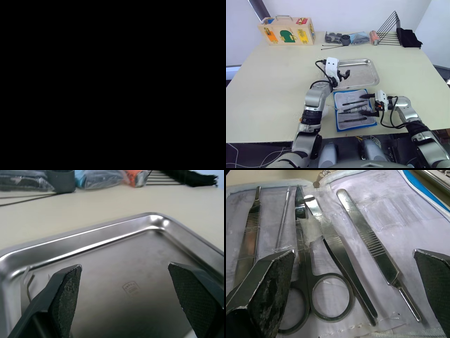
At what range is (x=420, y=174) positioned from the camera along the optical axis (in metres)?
0.164

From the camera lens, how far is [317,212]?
12.9 cm

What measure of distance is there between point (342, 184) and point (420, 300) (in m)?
0.118

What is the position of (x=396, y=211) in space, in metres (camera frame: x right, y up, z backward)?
(0.042, 0.031, -0.124)

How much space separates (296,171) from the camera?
0.187m

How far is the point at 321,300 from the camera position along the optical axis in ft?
0.285

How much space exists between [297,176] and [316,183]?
0.115ft

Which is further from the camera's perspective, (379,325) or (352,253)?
(352,253)

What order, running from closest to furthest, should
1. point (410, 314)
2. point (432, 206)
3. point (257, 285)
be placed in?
point (257, 285) → point (410, 314) → point (432, 206)

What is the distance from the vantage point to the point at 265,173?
0.187 metres

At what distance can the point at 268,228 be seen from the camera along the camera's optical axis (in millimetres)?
121

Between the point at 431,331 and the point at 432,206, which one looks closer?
the point at 431,331

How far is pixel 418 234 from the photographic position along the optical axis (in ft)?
0.356

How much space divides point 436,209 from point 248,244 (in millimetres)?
133

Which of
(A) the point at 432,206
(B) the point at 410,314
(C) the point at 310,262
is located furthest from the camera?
(A) the point at 432,206

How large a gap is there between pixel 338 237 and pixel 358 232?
0.014 meters

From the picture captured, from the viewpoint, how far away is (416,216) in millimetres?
119

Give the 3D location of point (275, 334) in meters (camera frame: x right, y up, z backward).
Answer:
(-0.026, -0.033, -0.072)

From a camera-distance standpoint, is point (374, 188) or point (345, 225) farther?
point (374, 188)

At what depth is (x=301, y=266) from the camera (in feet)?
0.324

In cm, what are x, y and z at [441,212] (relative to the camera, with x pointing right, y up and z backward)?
(7.3, 2.9, -12.0)

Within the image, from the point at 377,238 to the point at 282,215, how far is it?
7.3 cm

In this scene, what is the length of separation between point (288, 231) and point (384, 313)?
79 mm
